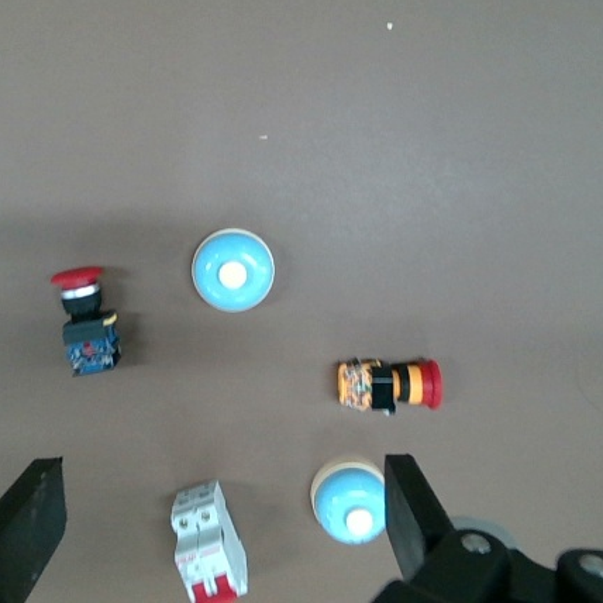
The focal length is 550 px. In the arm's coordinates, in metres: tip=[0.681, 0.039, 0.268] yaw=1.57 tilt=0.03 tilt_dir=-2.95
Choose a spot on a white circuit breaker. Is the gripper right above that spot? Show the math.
White circuit breaker: at (210, 560)
Where the gripper would land: (244, 312)
Gap right in the image ≈ -0.025 m
Gap up in the image ≈ -0.169 m
Image right, in the arm's axes = (cos(yaw), sin(yaw)) = (cos(1.57), sin(1.57)) = (0.001, 1.000)
Image up, in the arm's axes = (-sin(yaw), cos(yaw)) = (-1.000, 0.001)
Move = gap right × image right + gap up × image up = -0.025 × (0.001, 1.000) + (-0.169) × (-1.000, 0.001) = (0.169, -0.025) m
New position = tip + move = (0.681, 0.039) + (0.169, -0.025) = (0.850, 0.014) m
Distance to move = √(0.169² + (-0.025)²) = 0.171 m
Lined up (within 0.02 m)? 0.171 ≥ 0.02, so no
